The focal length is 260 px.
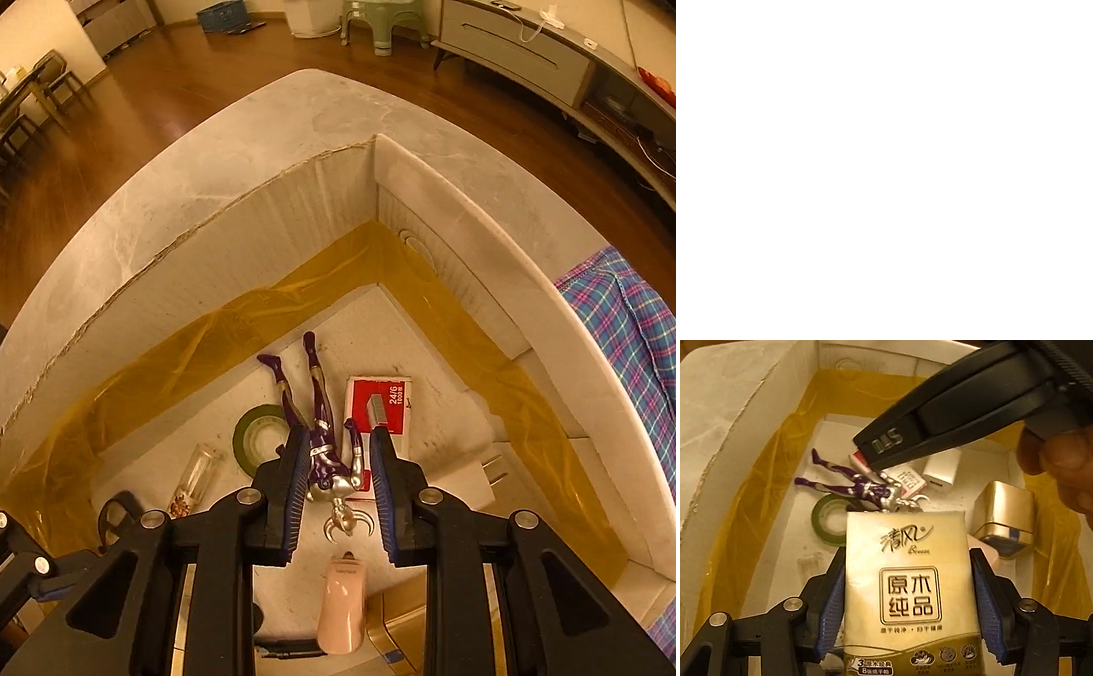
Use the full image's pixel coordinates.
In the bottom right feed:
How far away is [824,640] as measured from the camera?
0.231 feet

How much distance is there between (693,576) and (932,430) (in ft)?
0.427

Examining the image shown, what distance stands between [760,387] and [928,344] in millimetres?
130

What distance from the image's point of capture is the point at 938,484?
0.245 meters

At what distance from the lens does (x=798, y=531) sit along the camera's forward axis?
223mm

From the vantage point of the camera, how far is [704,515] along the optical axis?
0.111 m

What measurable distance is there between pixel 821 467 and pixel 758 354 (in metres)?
0.257

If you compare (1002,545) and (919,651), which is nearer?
(919,651)

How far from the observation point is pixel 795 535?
221mm

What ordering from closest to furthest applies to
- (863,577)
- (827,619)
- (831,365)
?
(827,619) → (863,577) → (831,365)

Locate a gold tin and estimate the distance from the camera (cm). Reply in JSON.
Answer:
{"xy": [1005, 519], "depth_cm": 19.3}

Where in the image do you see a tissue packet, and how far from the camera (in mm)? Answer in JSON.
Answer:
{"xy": [911, 595], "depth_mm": 94}

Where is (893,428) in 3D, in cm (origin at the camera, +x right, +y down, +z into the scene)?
(0.2, -2.3, 7.4)

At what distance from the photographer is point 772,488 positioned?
0.190 meters

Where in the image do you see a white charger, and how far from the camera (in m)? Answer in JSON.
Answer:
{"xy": [941, 471], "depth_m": 0.240}

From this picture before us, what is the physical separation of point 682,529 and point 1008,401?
135mm

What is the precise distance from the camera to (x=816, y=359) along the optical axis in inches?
7.93

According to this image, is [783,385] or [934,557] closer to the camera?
[934,557]

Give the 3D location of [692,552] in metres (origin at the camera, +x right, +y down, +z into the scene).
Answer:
(-0.096, 0.024, 0.104)

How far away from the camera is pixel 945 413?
62 mm
